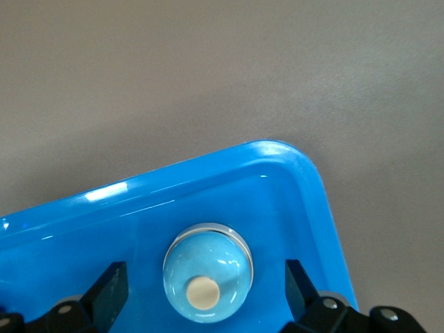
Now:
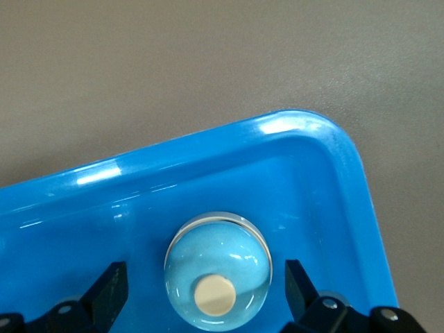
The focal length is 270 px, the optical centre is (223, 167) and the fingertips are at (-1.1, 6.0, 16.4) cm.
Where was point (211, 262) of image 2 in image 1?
[201, 266]
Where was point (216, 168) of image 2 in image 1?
[205, 186]
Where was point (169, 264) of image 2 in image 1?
[167, 267]
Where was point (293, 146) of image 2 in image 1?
[267, 168]
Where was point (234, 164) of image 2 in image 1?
[221, 182]
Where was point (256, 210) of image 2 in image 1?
[239, 220]
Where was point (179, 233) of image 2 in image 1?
[175, 241]
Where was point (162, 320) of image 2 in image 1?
[163, 315]
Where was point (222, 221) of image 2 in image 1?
[210, 231]
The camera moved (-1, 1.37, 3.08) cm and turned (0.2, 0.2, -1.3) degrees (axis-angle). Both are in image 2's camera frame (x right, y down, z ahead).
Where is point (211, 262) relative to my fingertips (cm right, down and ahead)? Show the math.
In image 1: (201, 266)
Lens distortion: small, but the parallax is too slight for a reliable depth
Depth by eye ≈ 13.5 cm
Right of the camera = (x - centre x) × depth / focal length = (211 - 223) × 13.5 / 270 = -0.6 cm
Down from the camera = (y - centre y) × depth / focal length = (262 - 167) × 13.5 / 270 = 4.8 cm
From the fingertips = (right, down, depth) - fingertips = (-0.6, 4.8, 13.5) - (-1.1, 6.0, 16.4) = (0.5, -1.2, -2.9) cm
If I closed now, would that point be between the fingertips? maybe
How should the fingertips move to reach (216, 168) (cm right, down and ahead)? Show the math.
In image 1: (205, 186)
Lens distortion: small
With the camera's turn undone = (205, 186) rotated by (-0.2, -0.2, 1.3) degrees = (204, 187)
Shift in y = 187 - 168 = 19 px
Pixels from centre = 187 - 167 = 20 px
Depth = (focal length × move down - pixels from centre × move ahead) / shift = (270 × 1.37 - 20 × 3.08) / 19 = (369.9 - 61.6) / 19 = 308.3 / 19 = 16.2 cm
Right of the camera = (x - centre x) × depth / focal length = (216 - 223) × 16.2 / 270 = -0.4 cm
Down from the camera = (y - centre y) × depth / focal length = (168 - 167) × 16.2 / 270 = 0.1 cm
From the fingertips = (right, down, depth) - fingertips = (-0.4, 0.1, 16.2) - (-1.1, 6.0, 16.4) = (0.7, -5.9, -0.2) cm
If I closed now, would that point be between the fingertips? no
